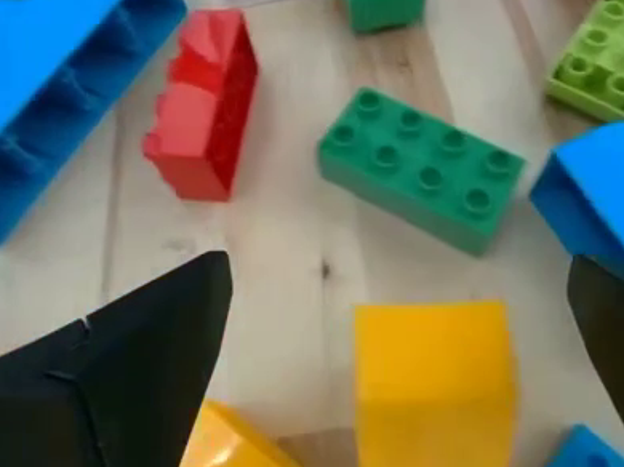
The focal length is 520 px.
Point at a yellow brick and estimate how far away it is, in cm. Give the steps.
Location: (432, 376)
Edges: (354, 387), (517, 387)
Apparent size = 517 - 354 = 163 px
True size: about 3.3 cm
Distance from the camera = focal length * true size / apparent size = 520 * 3.3 / 163 = 10.5 cm
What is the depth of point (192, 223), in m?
0.187
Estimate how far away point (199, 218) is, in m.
0.188
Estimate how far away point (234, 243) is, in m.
0.182
